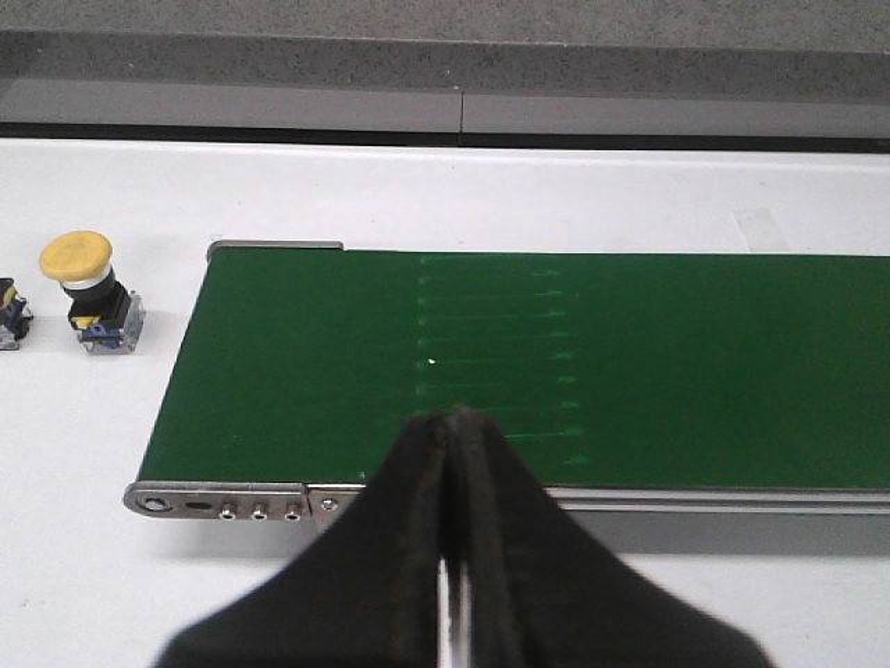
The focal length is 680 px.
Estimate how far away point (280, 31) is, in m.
0.514
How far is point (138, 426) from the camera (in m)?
0.402
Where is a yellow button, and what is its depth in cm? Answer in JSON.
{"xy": [75, 256], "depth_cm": 38.8}
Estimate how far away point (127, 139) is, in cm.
58.5
